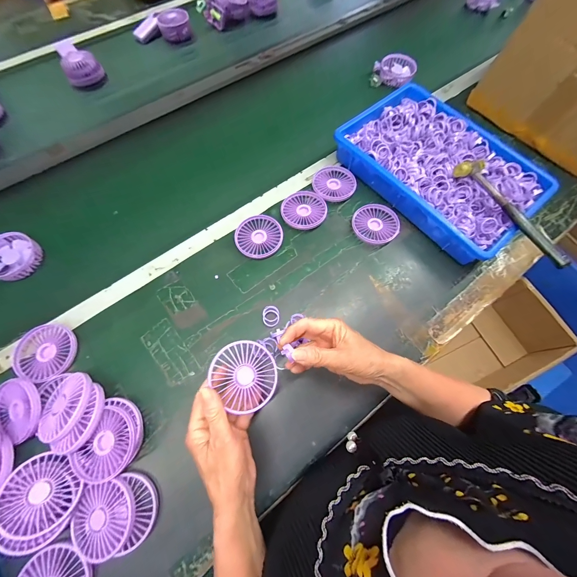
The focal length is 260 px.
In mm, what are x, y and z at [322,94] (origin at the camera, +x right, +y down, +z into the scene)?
(119, -679, 912)

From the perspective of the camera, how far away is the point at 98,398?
0.356m

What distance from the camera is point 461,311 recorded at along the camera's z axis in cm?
45.6

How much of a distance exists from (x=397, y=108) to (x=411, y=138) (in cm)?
7.1

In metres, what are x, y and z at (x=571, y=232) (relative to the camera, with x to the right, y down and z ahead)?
(0.717, -0.141, 0.661)

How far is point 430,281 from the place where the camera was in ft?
1.572

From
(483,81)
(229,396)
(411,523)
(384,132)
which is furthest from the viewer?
(483,81)

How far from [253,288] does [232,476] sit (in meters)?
0.274

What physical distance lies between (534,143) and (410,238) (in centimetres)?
38.5

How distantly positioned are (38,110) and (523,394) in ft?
4.996

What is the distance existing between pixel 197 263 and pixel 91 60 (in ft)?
2.127

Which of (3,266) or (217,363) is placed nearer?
(217,363)

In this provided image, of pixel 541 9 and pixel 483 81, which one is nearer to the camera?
pixel 541 9

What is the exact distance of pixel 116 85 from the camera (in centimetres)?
71.7

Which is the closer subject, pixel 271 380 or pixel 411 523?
pixel 411 523

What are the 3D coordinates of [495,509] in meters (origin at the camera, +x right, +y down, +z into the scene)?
(0.144, 0.154, 0.182)

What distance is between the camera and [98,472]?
33.9 centimetres

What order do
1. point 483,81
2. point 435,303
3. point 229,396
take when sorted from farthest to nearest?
point 483,81 > point 435,303 > point 229,396

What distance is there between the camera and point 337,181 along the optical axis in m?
0.534

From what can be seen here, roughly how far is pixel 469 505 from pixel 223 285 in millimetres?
405

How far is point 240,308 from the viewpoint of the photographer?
1.481 ft

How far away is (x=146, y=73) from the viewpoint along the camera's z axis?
73.9 cm

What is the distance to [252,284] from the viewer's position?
46.6cm
